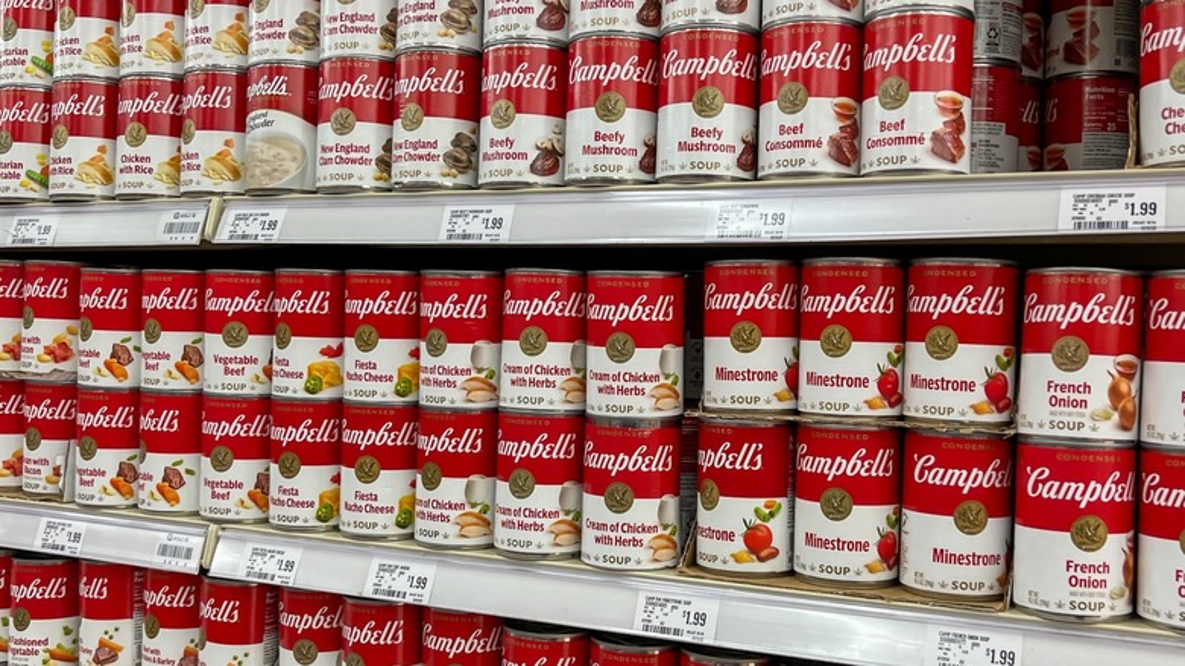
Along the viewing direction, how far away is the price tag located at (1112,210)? 35.4 in.
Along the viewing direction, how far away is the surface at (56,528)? 47.4 in.
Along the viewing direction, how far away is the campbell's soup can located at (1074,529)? 36.4 in.
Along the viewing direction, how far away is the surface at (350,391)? 43.8 in.
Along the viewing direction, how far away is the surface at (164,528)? 45.9 in.
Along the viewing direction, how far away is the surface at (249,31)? 46.2 in.
